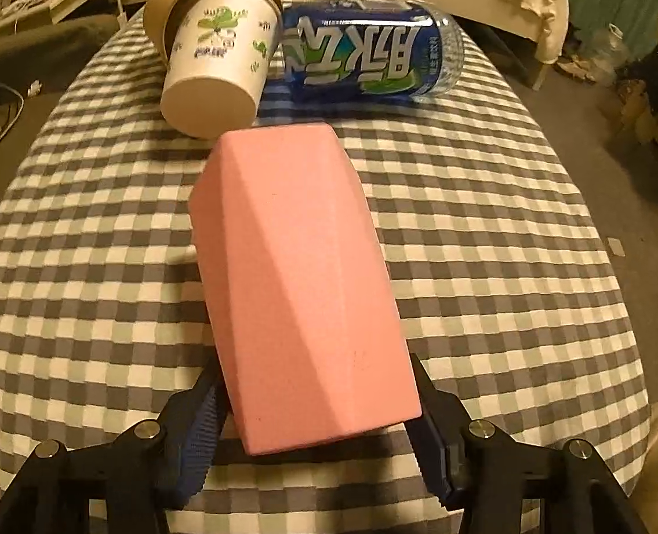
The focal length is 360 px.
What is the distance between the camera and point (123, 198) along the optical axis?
163mm

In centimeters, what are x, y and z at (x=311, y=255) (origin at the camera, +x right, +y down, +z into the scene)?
(-0.5, -0.3, 9.5)

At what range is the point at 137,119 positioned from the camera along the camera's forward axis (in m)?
0.19

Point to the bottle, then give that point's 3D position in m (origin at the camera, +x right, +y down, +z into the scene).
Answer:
(367, 54), at (0.023, -0.122, 0.178)

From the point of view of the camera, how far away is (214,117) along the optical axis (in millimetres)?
172

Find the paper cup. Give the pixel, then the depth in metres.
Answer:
[219, 59], 0.149 metres

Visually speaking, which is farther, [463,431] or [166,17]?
[166,17]

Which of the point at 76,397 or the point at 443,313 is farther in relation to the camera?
the point at 443,313

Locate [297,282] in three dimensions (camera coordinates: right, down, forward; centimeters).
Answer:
(-0.8, 0.4, 9.2)

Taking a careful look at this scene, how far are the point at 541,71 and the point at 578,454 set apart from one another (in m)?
1.78

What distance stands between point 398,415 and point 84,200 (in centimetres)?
18.5

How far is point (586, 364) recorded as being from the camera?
146 mm

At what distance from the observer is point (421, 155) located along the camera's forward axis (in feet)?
0.67

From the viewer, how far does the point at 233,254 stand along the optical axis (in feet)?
0.31

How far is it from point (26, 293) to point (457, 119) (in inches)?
11.30

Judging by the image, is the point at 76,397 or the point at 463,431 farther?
the point at 76,397

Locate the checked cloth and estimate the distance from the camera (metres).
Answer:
(471, 245), 0.174 metres

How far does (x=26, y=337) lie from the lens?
119 mm

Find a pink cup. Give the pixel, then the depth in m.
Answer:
[303,274], 0.093 m

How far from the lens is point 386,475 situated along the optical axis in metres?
0.12

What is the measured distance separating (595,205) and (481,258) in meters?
1.23
